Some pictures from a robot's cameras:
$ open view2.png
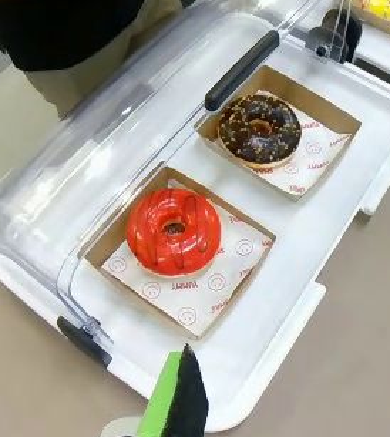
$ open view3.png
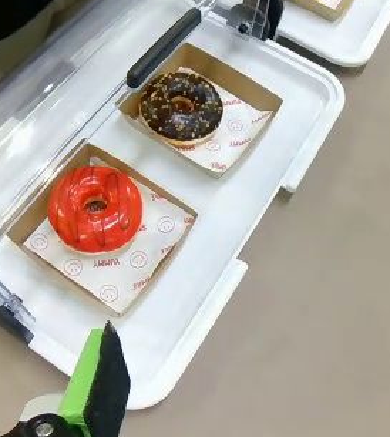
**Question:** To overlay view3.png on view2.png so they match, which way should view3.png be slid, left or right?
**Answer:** right

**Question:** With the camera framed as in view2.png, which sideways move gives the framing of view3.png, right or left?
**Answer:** right

